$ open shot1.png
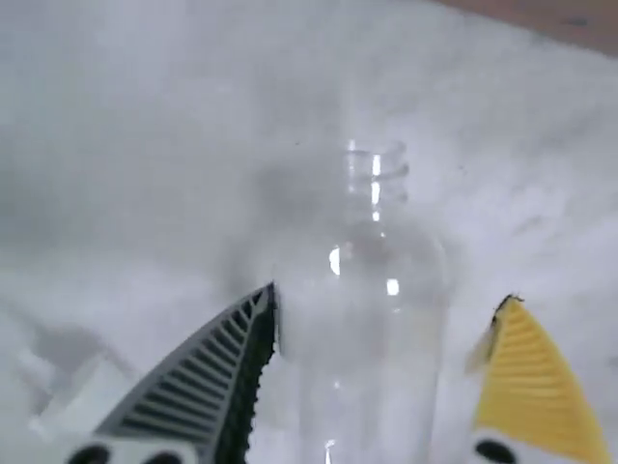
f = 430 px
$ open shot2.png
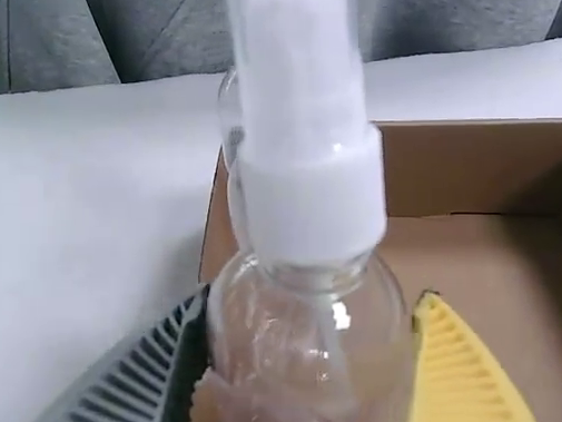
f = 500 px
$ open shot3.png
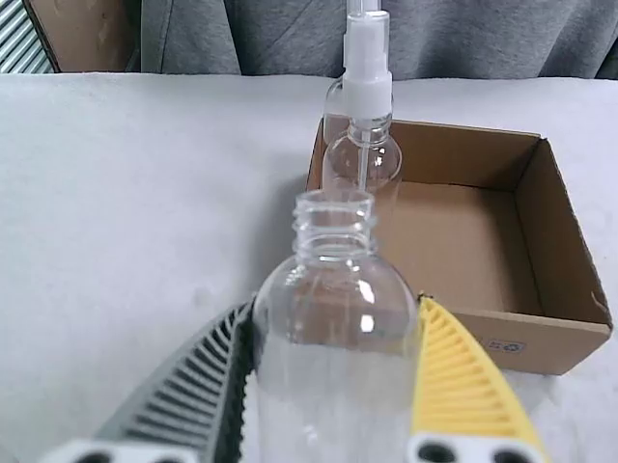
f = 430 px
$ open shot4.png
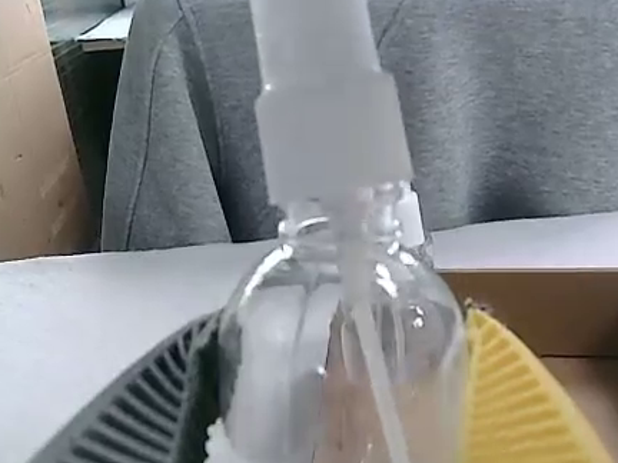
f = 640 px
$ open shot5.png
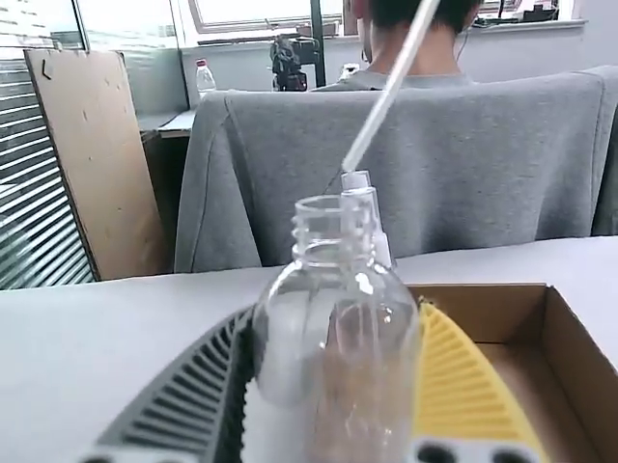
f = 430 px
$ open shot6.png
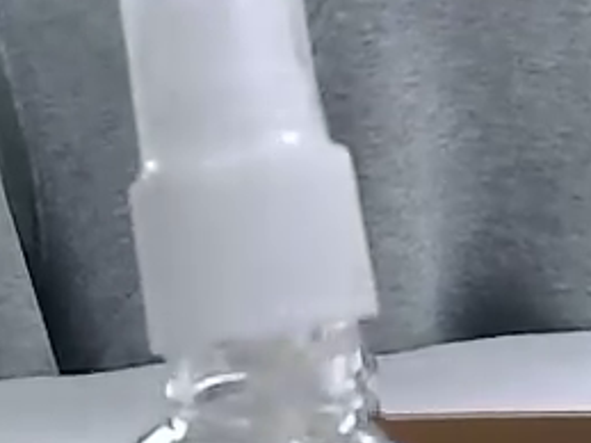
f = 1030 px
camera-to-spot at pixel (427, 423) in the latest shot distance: 35 cm
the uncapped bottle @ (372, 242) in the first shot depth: 12 cm
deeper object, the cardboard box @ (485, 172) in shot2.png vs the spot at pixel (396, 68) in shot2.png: the spot at pixel (396, 68) in shot2.png
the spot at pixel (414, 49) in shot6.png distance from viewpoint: 49 cm
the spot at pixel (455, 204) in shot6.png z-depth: 53 cm
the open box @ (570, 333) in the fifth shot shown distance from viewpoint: 30 cm
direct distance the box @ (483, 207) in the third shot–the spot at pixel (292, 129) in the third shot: 18 cm
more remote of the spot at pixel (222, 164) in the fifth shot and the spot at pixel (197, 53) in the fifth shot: the spot at pixel (197, 53) in the fifth shot
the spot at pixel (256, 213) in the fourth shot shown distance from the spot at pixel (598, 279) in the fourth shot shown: 29 cm
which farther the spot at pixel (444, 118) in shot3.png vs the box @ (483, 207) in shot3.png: the spot at pixel (444, 118) in shot3.png
